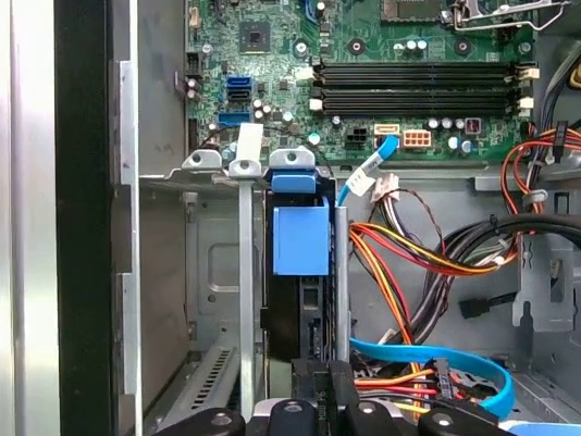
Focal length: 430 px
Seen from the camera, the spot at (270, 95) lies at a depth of 0.301m.
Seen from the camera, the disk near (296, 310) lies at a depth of 0.169m.
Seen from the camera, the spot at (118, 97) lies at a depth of 0.154m.
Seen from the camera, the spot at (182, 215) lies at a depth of 0.305m.
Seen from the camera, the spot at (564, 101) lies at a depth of 0.306m.
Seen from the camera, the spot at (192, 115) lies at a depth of 0.303m.
